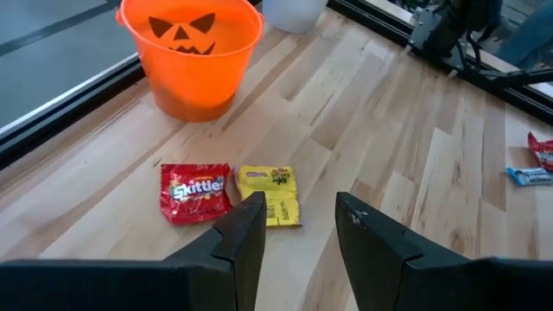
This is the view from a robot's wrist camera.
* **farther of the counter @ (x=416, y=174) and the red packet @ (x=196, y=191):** counter
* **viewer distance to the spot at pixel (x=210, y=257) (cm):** 5.9
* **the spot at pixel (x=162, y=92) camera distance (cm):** 32.6
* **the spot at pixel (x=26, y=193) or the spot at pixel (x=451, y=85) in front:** spot at pixel (x=26, y=193)
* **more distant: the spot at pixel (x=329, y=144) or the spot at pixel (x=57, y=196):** spot at pixel (x=329, y=144)
